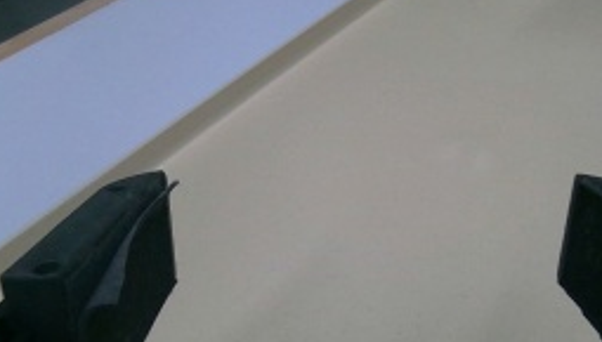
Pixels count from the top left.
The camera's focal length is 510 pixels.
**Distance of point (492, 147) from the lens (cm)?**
22.5

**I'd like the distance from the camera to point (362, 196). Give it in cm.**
21.9

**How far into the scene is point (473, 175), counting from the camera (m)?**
0.215

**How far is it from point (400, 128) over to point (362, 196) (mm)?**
48

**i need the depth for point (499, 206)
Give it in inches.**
7.9

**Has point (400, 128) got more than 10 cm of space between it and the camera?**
Yes.

